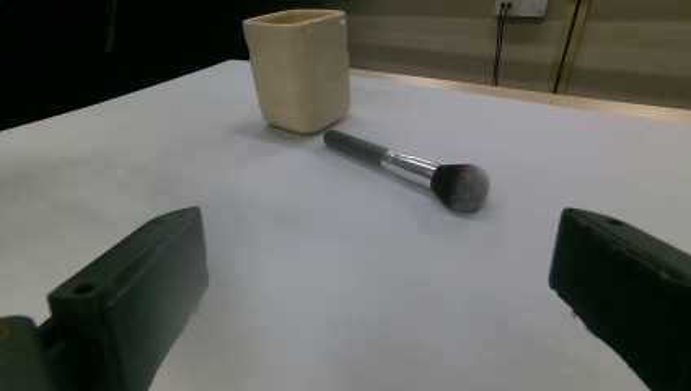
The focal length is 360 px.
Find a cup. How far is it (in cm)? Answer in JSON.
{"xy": [295, 38], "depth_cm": 31.0}
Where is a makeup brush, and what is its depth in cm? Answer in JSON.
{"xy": [457, 181], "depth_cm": 24.2}
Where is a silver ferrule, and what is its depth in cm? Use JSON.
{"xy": [411, 166], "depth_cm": 27.5}
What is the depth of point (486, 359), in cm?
16.1
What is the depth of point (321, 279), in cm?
20.8
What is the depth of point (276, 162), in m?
0.329
